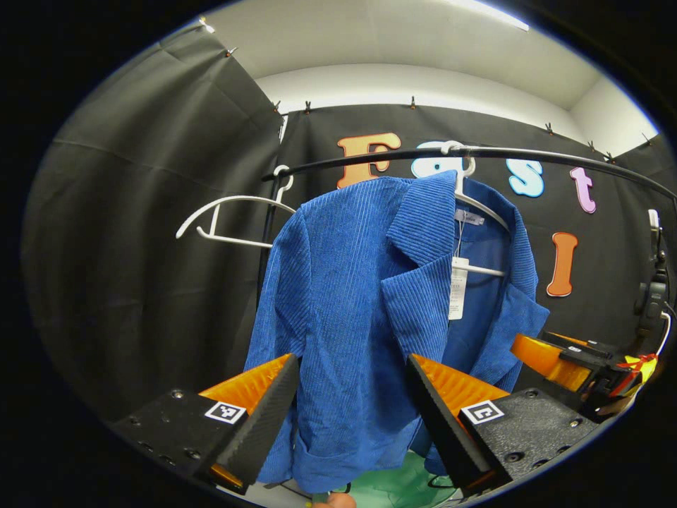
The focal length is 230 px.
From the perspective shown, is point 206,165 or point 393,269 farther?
point 206,165

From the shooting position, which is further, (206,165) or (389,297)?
(206,165)

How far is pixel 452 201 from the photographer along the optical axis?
198mm

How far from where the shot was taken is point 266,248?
0.424m

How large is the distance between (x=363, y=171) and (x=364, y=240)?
0.745 m

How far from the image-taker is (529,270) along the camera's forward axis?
0.729ft

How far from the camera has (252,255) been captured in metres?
0.862

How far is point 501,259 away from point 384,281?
0.194 metres

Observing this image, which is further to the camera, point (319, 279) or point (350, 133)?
point (350, 133)

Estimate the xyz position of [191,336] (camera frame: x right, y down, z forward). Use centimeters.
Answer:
(-46.8, 28.9, 55.1)

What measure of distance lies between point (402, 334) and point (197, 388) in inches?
30.07

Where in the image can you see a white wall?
(413, 85)

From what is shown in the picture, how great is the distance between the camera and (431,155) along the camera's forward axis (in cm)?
27.2

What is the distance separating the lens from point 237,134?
2.234ft

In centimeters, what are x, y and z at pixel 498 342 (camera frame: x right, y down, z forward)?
(22.4, 14.3, 23.5)

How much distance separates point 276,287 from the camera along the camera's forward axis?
0.642 feet

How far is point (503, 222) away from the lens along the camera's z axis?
246mm

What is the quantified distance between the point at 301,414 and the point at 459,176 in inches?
14.63
